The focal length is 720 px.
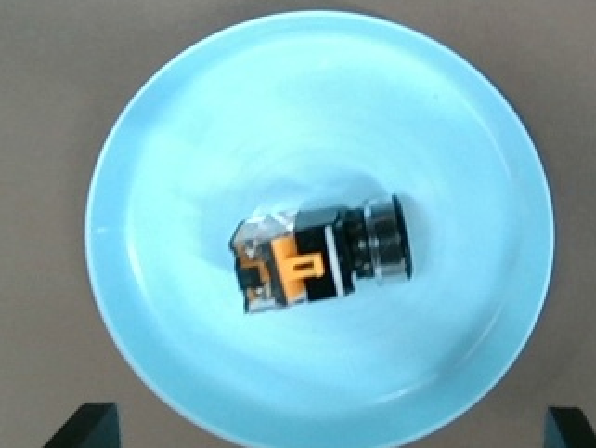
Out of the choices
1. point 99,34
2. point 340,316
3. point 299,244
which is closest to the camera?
point 299,244

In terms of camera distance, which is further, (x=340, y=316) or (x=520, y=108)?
(x=340, y=316)

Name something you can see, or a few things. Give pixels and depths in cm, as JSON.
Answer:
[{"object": "light blue plate", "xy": [186, 166], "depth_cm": 29.8}, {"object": "switch", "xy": [323, 255], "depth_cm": 27.1}]

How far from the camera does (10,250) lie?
321 mm

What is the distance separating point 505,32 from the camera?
0.909 feet

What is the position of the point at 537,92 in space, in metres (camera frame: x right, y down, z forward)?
(0.098, -0.054, 0.283)

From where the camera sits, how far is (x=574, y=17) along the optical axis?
0.895 feet

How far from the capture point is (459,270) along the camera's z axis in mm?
300

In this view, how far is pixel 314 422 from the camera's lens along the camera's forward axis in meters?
0.321

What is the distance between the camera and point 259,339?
0.320 metres

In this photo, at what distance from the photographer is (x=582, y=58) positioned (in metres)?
0.277

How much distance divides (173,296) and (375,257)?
0.303ft

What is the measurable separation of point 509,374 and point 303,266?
115 millimetres

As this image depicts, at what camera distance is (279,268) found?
274mm

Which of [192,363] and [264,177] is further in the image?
[192,363]

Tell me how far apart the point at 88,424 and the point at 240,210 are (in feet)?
0.542

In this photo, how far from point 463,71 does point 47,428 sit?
0.796 feet

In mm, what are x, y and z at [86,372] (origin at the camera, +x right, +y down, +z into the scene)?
(-92, 65, 335)
